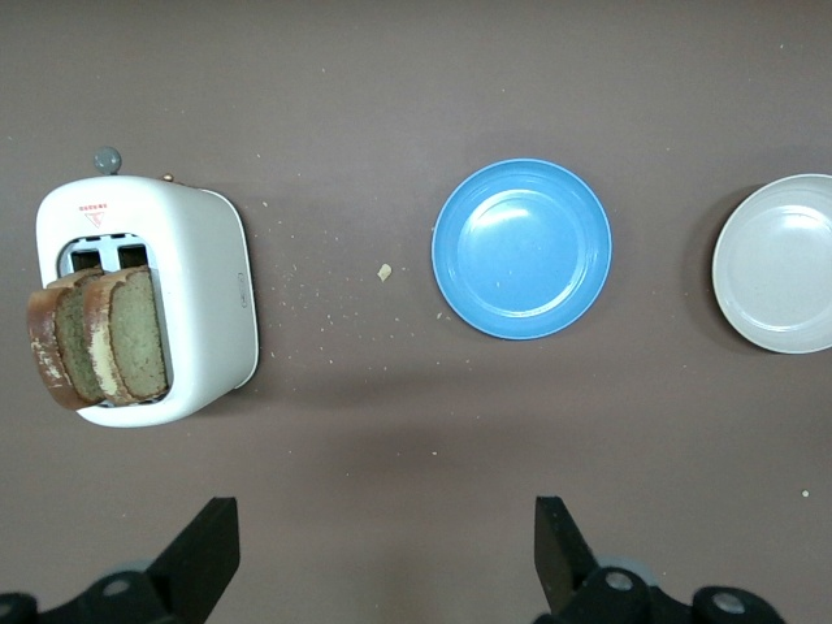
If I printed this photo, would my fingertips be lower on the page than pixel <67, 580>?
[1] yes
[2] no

2

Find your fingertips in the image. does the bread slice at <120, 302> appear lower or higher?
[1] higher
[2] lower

1

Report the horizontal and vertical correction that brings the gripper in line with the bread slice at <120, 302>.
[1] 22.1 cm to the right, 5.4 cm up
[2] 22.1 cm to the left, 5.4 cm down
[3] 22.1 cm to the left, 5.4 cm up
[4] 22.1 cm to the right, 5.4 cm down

3

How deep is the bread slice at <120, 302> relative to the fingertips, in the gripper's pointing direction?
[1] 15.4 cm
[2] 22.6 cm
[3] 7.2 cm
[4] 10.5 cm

2

